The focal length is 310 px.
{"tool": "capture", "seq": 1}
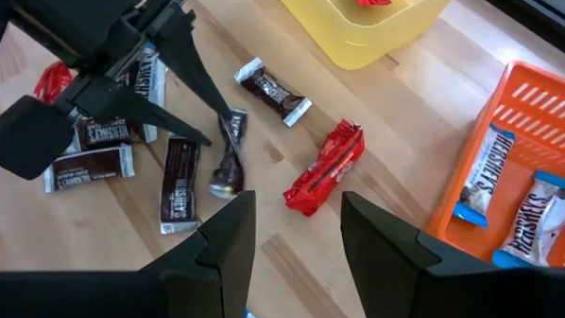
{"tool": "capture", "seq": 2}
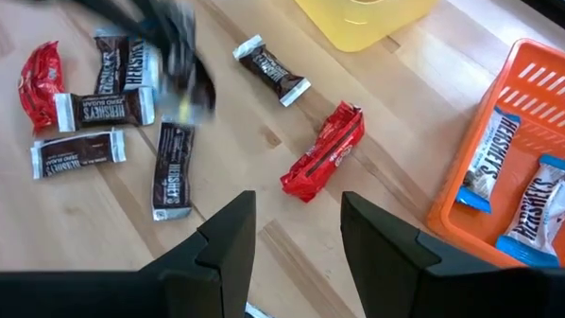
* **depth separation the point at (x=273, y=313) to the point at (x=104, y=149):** 0.032 m
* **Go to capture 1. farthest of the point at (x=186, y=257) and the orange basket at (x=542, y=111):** the orange basket at (x=542, y=111)
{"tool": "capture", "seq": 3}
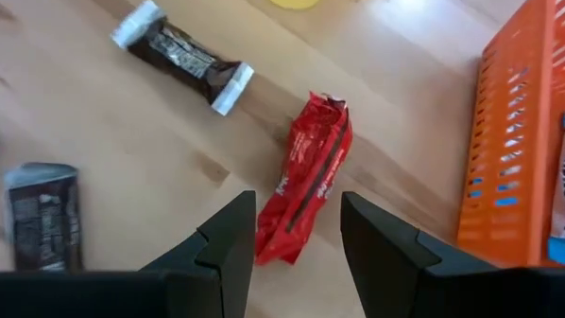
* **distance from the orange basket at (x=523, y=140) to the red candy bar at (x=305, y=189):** 0.094 m
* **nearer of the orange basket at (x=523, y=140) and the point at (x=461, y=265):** the point at (x=461, y=265)
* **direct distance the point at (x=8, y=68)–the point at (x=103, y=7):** 0.058 m
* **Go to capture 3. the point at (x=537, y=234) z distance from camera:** 0.111 m
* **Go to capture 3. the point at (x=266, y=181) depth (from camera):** 0.160 m
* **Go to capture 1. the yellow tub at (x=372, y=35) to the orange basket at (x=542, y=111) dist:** 0.144 m
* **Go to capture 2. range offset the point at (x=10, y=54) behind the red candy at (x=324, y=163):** 0.062 m
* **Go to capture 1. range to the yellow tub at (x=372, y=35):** 0.238 m
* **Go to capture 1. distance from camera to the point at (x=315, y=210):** 0.240 m
